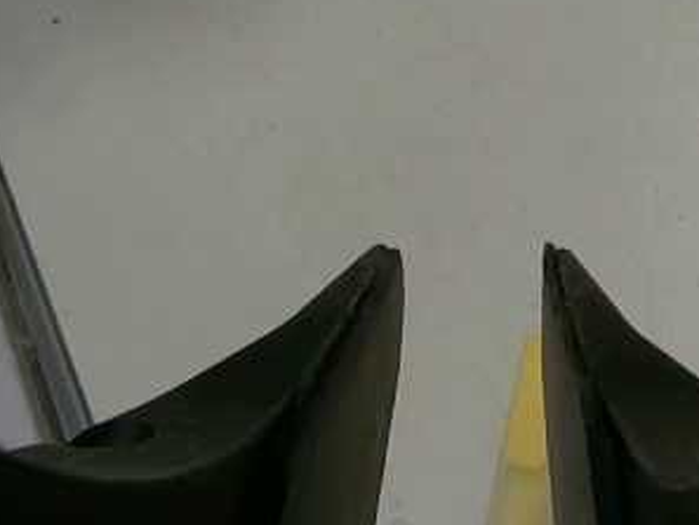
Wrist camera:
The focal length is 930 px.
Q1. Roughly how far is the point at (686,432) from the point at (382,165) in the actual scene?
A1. 31.0 centimetres

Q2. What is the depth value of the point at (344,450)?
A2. 10.7 centimetres

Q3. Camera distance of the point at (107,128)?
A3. 46.9 centimetres

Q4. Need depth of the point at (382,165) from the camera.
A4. 38.0 centimetres

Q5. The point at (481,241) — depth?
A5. 34.9 centimetres

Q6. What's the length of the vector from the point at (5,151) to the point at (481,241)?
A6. 27.5 centimetres

